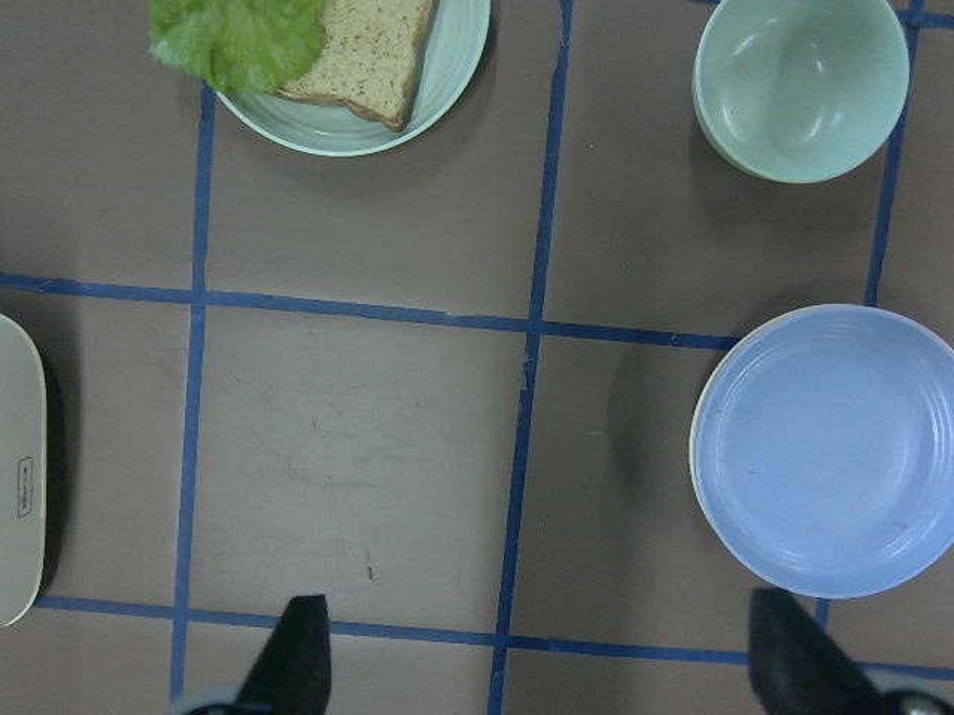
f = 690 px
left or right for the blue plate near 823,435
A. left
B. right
B. right
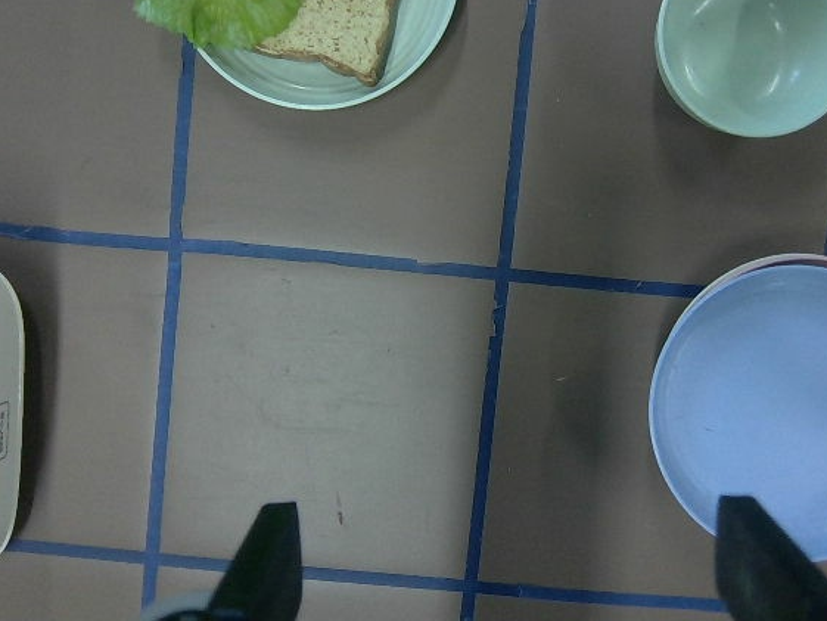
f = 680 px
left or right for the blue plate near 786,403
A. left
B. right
B. right
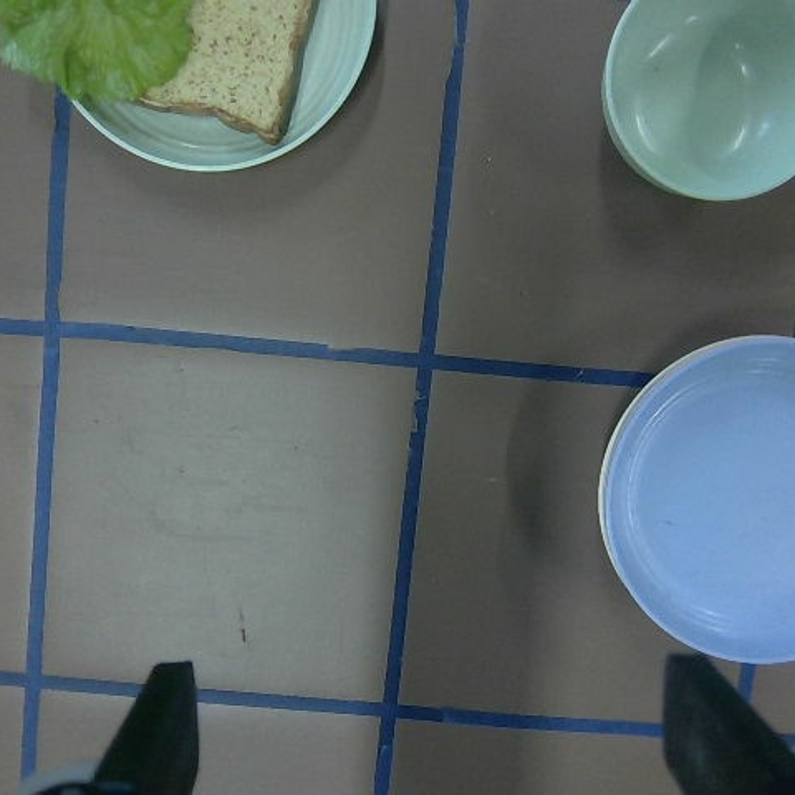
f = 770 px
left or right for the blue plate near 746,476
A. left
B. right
B. right
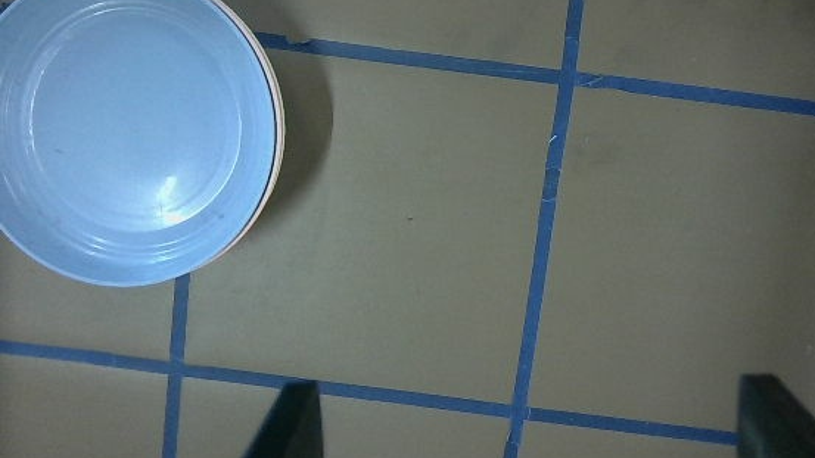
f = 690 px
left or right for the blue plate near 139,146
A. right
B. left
B. left
